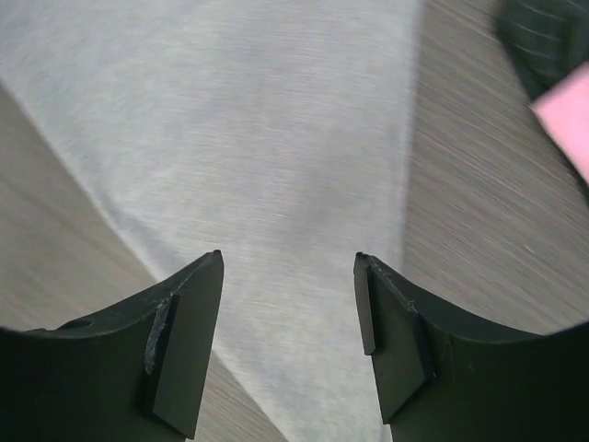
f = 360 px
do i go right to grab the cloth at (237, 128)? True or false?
False.

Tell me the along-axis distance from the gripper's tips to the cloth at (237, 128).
17.1 centimetres.

